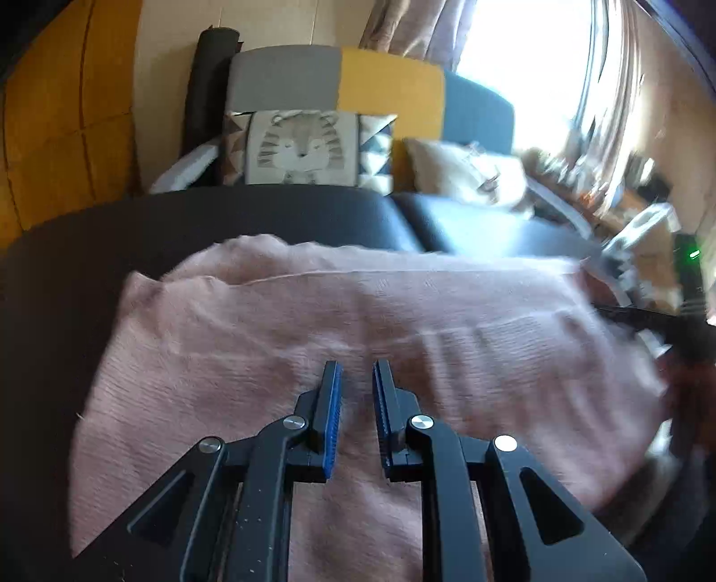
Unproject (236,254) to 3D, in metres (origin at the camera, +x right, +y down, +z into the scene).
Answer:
(-0.084, -0.033, 0.185)

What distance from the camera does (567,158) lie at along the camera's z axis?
116.4cm

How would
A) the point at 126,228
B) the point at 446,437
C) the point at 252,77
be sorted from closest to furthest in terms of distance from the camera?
1. the point at 446,437
2. the point at 126,228
3. the point at 252,77

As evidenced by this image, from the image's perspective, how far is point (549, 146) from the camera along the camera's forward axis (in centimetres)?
114.4

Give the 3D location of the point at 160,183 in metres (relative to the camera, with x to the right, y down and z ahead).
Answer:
(-0.401, -0.244, 0.434)

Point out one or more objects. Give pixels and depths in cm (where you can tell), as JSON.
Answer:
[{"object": "cream cushion", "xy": [461, 170], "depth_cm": 77.0}, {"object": "lion-print cushion", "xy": [300, 150], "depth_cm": 69.1}, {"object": "black table", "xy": [67, 269]}, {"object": "pink ribbed knit garment", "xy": [313, 323], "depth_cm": 15.0}, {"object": "orange wood wall", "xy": [54, 134]}, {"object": "bright window", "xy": [537, 67]}]

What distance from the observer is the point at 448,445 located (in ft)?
0.22

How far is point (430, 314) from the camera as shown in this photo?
156mm

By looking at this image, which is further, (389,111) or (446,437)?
(389,111)

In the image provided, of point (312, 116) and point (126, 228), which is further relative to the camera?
point (312, 116)

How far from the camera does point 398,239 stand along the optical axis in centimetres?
30.9

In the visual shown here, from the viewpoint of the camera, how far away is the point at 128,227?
274 millimetres

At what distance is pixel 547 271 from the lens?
0.718ft

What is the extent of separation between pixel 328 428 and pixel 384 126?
2.891 feet

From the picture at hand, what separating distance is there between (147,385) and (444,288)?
19.1 centimetres

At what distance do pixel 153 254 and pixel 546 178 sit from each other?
167.4 centimetres

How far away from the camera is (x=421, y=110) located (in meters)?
0.78

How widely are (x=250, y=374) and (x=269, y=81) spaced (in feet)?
3.10
